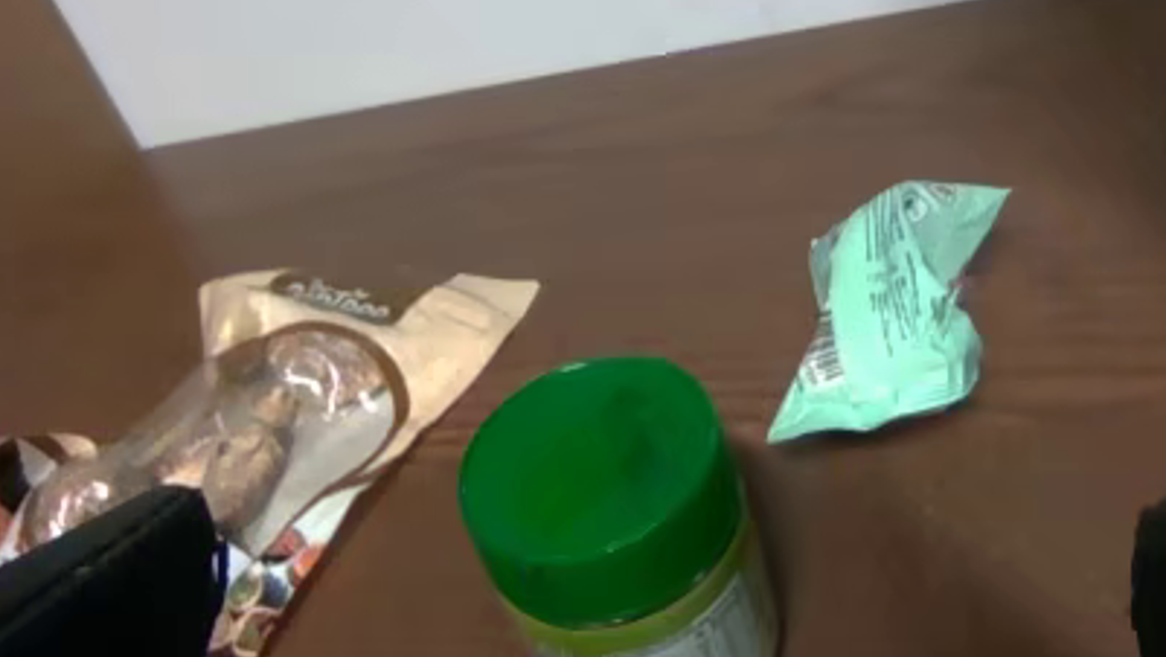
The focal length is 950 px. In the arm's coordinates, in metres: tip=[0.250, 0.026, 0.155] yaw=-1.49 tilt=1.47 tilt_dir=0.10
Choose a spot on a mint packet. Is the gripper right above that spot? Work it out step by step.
Mint packet: pixel (894, 350)
Spot straight below the gripper: below the image
Gap right in the image ≈ 0.041 m
Gap up in the image ≈ 0.163 m
Image right, in the arm's axes = (cos(yaw), sin(yaw)) = (cos(-1.49), sin(-1.49)) = (0.081, -0.997)
Image up, in the arm's axes = (-sin(yaw), cos(yaw)) = (0.997, 0.081)
Move = gap right * image right + gap up * image up = 0.041 * (0.081, -0.997) + 0.163 * (0.997, 0.081) = (0.166, -0.028) m
Target = tip + move = (0.250, 0.026) + (0.166, -0.028) = (0.416, -0.002) m
Distance to move = sqrt(0.166^2 + (-0.028)^2) = 0.168 m
Lined up (within 0.02 m)? 0.168 >= 0.02, so no
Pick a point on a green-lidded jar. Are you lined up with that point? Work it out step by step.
Green-lidded jar: pixel (603, 510)
Spot straight below the gripper: below the image
Gap right in the image ≈ -0.036 m
Gap up in the image ≈ 0.082 m
Image right, in the arm's axes = (cos(yaw), sin(yaw)) = (cos(-1.49), sin(-1.49)) = (0.081, -0.997)
Image up, in the arm's axes = (-sin(yaw), cos(yaw)) = (0.997, 0.081)
Move = gap right * image right + gap up * image up = -0.036 * (0.081, -0.997) + 0.082 * (0.997, 0.081) = (0.079, 0.043) m
Target = tip + move = (0.250, 0.026) + (0.079, 0.043) = (0.329, 0.069) m
Distance to move = sqrt(0.079^2 + 0.043^2) = 0.090 m
Lined up (within 0.02 m)? 0.090 >= 0.02, so no
